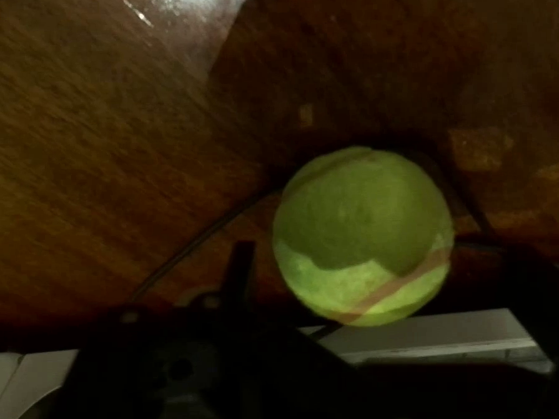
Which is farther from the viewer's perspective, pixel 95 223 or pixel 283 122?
pixel 95 223

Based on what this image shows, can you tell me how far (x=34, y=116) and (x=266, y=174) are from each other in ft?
0.294

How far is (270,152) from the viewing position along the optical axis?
18.2cm

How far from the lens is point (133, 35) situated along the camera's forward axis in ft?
0.501

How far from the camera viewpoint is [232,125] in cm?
17.4

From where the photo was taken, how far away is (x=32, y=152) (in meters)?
0.184

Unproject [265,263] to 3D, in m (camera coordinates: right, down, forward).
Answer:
(-0.007, 0.027, 0.224)

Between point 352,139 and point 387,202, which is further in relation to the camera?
point 352,139

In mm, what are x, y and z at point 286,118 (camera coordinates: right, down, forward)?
(3, -34, 172)

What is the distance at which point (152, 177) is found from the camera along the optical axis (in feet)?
0.626

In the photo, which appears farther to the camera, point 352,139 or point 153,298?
point 153,298

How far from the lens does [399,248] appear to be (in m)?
0.139

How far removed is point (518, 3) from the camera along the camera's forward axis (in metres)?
0.144

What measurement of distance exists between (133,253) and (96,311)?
5.5 centimetres

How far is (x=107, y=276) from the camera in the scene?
0.232 meters

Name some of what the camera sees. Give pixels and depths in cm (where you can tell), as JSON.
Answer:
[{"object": "ball", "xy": [362, 232], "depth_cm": 13.9}, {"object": "thin dark cable", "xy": [206, 235]}]

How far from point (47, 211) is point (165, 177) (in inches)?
2.28

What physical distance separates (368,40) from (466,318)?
0.131 meters
